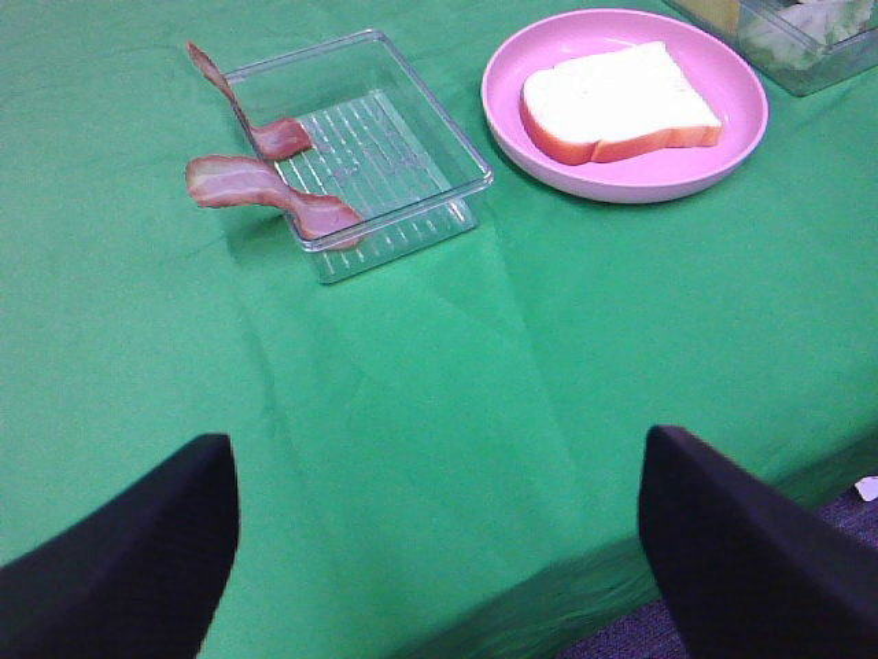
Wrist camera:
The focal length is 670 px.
Input: Suppose the bacon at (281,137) gets nudged to the left in the picture; would it end up more centred?
Output: no
Input: Suppose the bacon moved straight down the image without any sideways drift. Would it end up in the left half of the frame?
Output: yes
